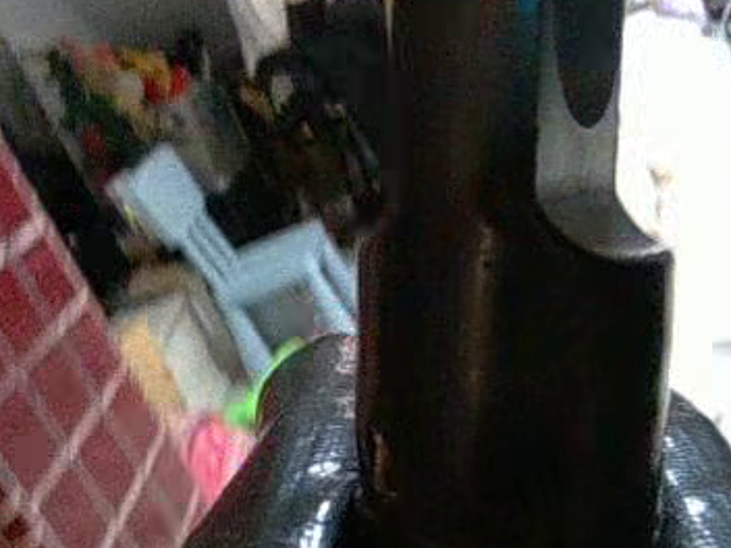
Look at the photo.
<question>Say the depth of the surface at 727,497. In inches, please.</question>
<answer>2.4 inches</answer>
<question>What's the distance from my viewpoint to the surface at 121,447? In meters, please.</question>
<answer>0.511 meters</answer>
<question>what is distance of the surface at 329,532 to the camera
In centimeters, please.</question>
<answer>5.9 centimeters</answer>
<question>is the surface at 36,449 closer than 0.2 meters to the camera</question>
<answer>no</answer>
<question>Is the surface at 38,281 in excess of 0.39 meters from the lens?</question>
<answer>yes</answer>
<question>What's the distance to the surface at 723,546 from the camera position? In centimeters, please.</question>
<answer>5.7 centimeters</answer>
